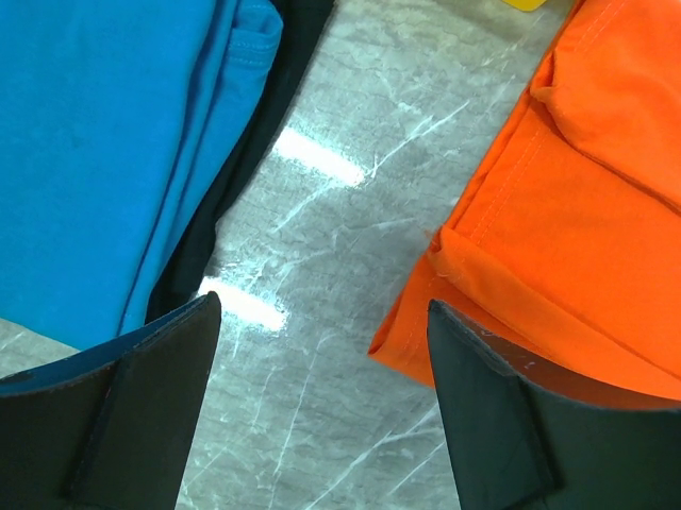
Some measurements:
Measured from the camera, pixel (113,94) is 19 centimetres away.
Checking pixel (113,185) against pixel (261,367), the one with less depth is pixel (113,185).
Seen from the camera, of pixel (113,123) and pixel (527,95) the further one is pixel (527,95).
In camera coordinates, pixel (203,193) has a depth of 21 centimetres.
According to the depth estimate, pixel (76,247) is 20 centimetres from the camera.
